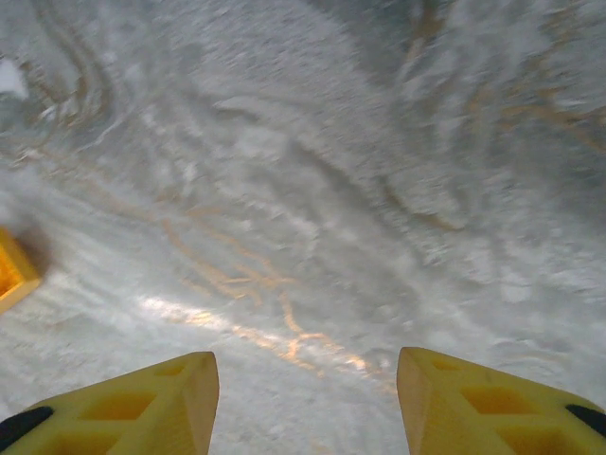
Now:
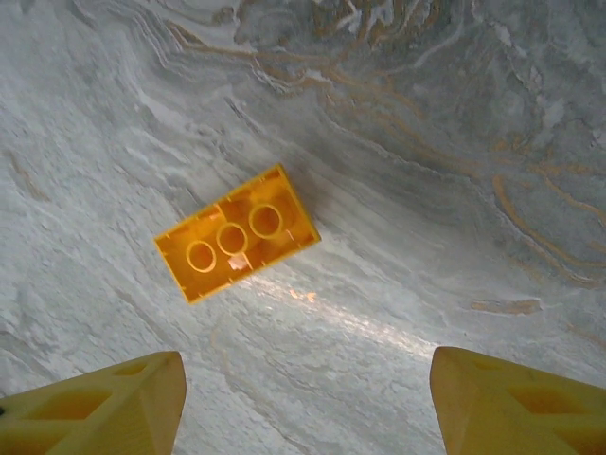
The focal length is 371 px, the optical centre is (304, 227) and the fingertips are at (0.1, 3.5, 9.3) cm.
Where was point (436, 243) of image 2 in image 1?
[137, 274]
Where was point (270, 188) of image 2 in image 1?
out of view
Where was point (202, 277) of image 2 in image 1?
out of view
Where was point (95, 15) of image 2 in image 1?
out of view
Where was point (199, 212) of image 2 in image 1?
out of view
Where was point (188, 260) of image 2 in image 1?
out of view
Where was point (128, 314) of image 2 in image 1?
out of view
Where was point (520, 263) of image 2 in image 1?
[192, 284]
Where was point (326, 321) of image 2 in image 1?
[74, 345]
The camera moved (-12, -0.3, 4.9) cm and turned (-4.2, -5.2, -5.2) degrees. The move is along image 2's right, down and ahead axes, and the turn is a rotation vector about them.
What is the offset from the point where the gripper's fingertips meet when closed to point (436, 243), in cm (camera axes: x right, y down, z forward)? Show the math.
Match in image 1: (137, 274)
Lens distortion: small
Without the rotation = (137, 274) rotated by (4.2, 5.2, 5.2) degrees = (175, 232)
Shift in x = 175 - 436 = -261 px
Pixels from centre = 175 - 304 = -129 px
Depth = (focal length × move right - pixels from centre × move ahead) / shift = (371 × (-12) - (-129) × 4.9) / (-261) = (-4452 - (-632.1)) / (-261) = -3819.9 / (-261) = 14.6 cm
Right of the camera = (x - centre x) × depth / focal length = (436 - 304) × 14.6 / 371 = 5.2 cm
Down from the camera = (y - centre y) × depth / focal length = (243 - 227) × 14.6 / 371 = 0.6 cm
From the fingertips = (right, down, depth) - fingertips = (5.2, 0.6, 14.6) - (0.1, 3.5, 9.3) = (5.1, -2.9, 5.3) cm
Is that point where the fingertips would close? no
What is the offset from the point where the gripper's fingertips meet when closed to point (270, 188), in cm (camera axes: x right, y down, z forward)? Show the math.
Match in image 1: out of view, so can't triangulate
Depth ≈ 13.6 cm
Right of the camera = (x - centre x) × depth / focal length = (270 - 304) × 13.6 / 371 = -1.2 cm
Down from the camera = (y - centre y) × depth / focal length = (188 - 227) × 13.6 / 371 = -1.4 cm
From the fingertips = (right, down, depth) - fingertips = (-1.2, -1.4, 13.6) - (0.1, 3.5, 9.3) = (-1.3, -4.9, 4.3) cm
Is that point where the fingertips would close? no
